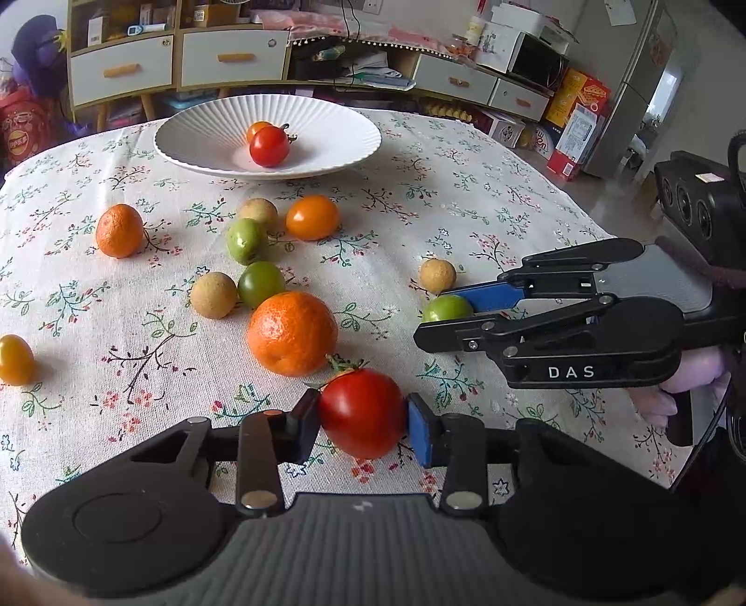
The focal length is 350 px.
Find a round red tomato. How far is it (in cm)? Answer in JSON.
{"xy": [362, 413], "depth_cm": 12.8}
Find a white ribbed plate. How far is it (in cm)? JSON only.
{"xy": [195, 135], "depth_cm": 27.0}
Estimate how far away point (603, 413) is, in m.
0.194
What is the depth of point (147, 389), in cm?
14.7
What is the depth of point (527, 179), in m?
0.437
